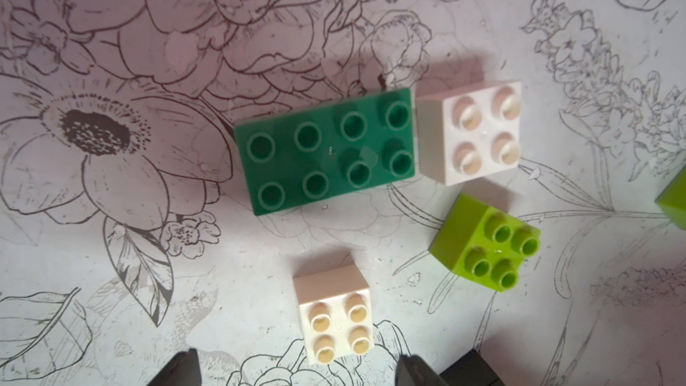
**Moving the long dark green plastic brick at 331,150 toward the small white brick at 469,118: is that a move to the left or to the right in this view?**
right

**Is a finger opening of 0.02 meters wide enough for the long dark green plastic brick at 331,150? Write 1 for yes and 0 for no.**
0

